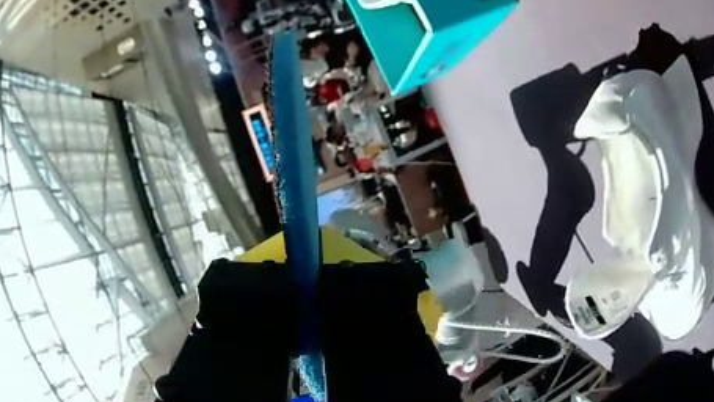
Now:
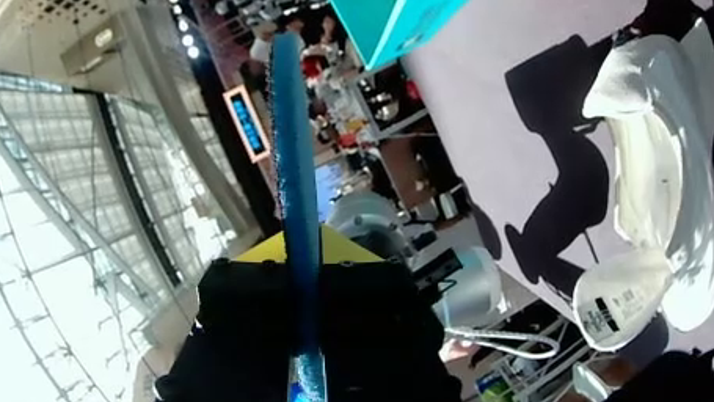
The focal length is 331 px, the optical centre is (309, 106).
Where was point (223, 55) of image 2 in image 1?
[245, 73]
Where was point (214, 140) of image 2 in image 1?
[229, 157]
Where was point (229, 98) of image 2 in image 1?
[248, 116]
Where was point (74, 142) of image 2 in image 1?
[89, 146]
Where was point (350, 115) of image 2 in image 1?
[369, 140]
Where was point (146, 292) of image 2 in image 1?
[148, 301]
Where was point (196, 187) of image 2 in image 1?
[208, 202]
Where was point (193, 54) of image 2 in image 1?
[215, 69]
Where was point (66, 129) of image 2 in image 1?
[82, 132]
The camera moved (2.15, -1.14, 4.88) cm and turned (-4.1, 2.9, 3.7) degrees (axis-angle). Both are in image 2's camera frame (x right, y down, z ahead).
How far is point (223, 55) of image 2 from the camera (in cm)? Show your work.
Match in image 1: (245, 73)
Lens distortion: small
Without the rotation = (245, 73) rotated by (4.1, -2.9, -3.7) degrees = (224, 53)
Parallax in y = 53 - 55 = -2 px, too small to triangulate
Depth by eye ≈ 651.4 cm
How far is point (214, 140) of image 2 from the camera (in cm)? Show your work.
Match in image 1: (229, 157)
Lens distortion: small
Without the rotation = (229, 157) rotated by (4.1, -2.9, -3.7) degrees = (215, 139)
Parallax in x = 215 - 214 = 1 px, too small to triangulate
Depth by eye ≈ 688.4 cm
